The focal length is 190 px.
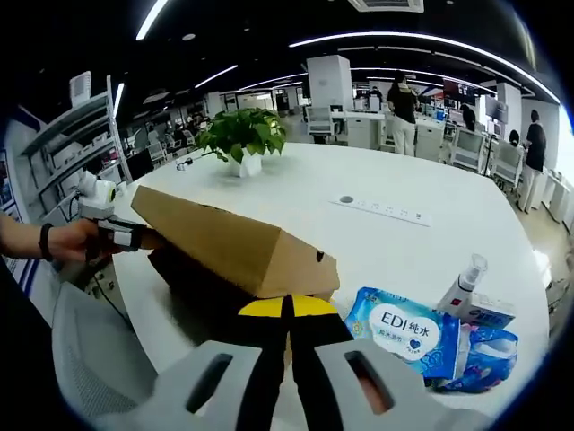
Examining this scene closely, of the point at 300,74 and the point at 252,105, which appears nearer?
the point at 300,74

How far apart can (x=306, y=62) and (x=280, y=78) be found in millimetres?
1096

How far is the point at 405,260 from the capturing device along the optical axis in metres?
0.31

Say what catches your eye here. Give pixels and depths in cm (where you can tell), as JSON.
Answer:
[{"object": "socket strip", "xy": [381, 210], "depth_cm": 45.8}, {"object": "blue soft wipes pack", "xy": [403, 332], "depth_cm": 16.9}, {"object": "potted plant", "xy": [242, 139], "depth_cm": 65.2}, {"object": "grey chair", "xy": [90, 359]}, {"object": "spray bottle", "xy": [465, 288]}, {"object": "white table", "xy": [413, 251], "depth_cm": 32.3}]

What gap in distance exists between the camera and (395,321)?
187 mm

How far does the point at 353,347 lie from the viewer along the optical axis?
55mm

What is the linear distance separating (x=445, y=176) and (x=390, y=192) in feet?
1.18

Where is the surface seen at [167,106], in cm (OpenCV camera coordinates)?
(-395.0, -347.4, 456.7)

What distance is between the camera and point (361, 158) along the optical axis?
2.664 ft

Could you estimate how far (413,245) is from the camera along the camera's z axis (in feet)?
1.10

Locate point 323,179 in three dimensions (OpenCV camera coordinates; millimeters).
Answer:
(128, -119, 664)

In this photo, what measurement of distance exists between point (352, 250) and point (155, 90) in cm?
632.7

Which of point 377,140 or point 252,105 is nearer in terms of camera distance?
point 377,140

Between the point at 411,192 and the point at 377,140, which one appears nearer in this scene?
the point at 411,192

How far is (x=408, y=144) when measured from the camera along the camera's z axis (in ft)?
6.87

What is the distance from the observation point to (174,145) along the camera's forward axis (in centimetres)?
510.2

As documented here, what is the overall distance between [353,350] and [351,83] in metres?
6.01

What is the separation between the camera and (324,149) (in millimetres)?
989
